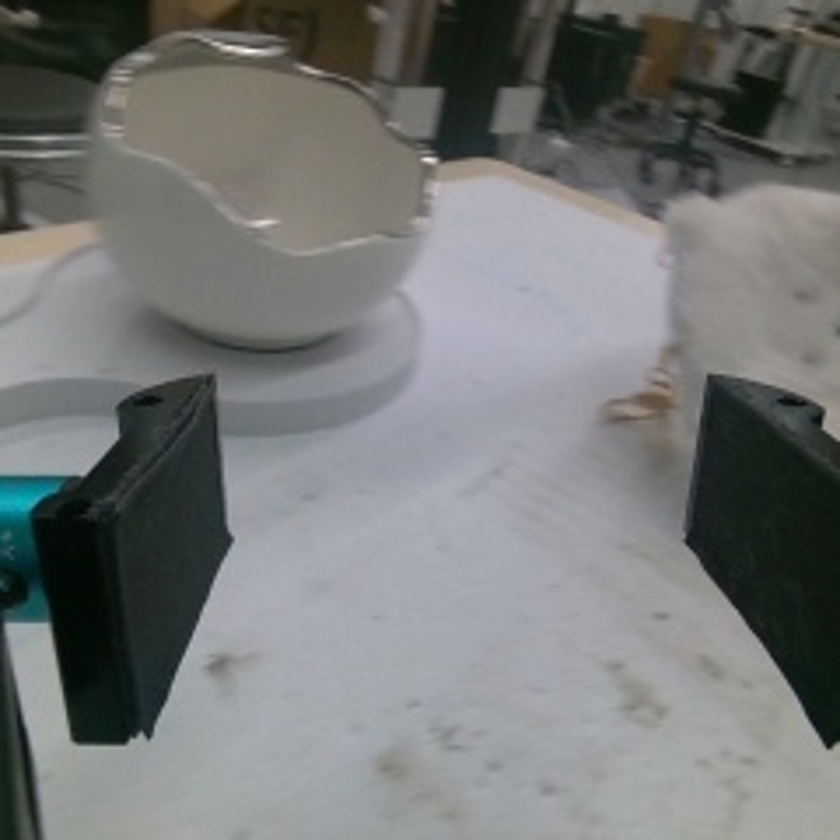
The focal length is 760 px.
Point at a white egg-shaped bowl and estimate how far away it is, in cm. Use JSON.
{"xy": [260, 183], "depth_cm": 36.0}
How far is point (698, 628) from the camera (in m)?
0.244
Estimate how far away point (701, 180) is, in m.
3.606
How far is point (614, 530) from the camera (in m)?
0.278
